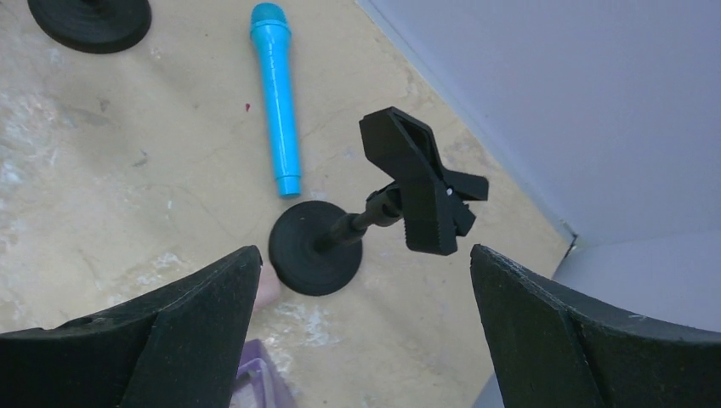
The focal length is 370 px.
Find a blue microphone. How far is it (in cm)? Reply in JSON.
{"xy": [269, 23], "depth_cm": 42.7}
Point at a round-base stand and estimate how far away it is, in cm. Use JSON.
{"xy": [316, 272], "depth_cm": 41.3}
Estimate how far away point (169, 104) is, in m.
0.412
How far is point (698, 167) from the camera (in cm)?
41.3
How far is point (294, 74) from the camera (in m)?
0.476
